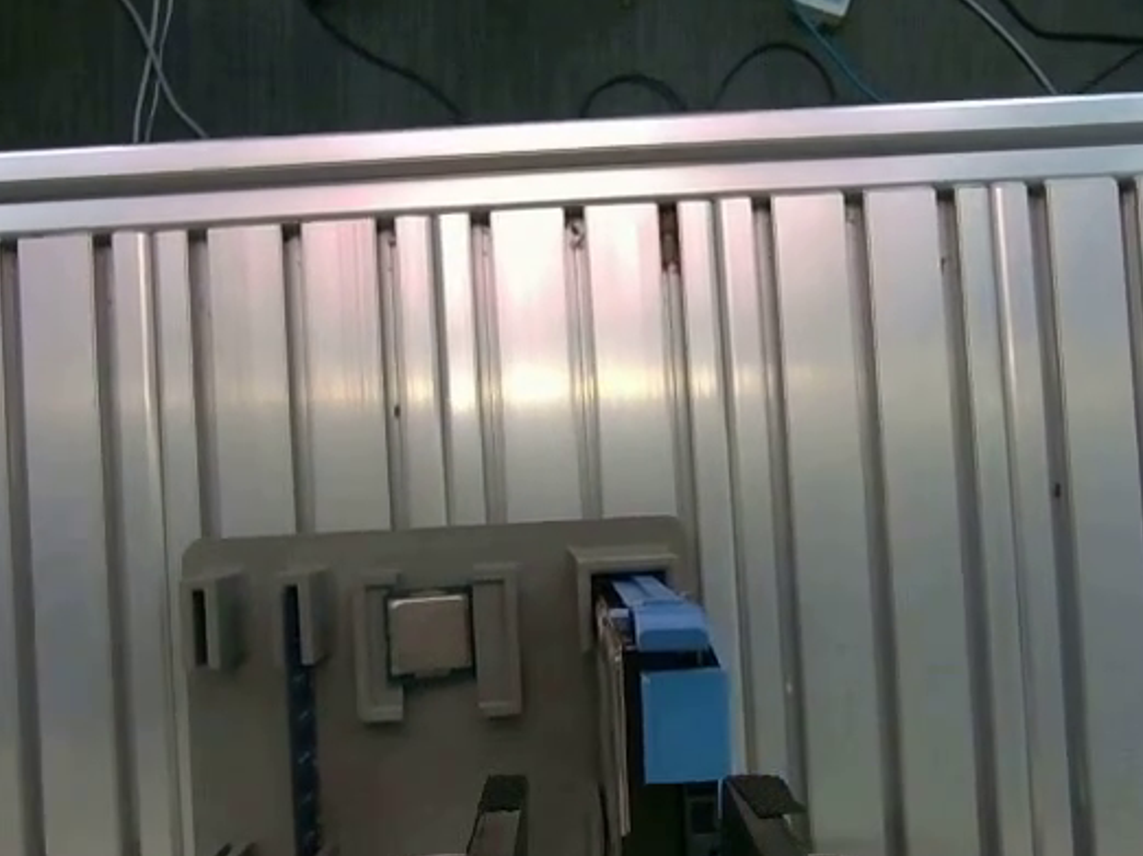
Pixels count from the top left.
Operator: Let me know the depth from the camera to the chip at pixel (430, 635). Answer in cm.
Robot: 34.5 centimeters
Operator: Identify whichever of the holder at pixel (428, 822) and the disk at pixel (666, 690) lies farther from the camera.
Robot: the holder
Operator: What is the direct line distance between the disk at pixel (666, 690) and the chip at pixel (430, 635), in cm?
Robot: 16.2 centimeters
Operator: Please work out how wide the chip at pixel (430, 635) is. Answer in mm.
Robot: 32 millimeters
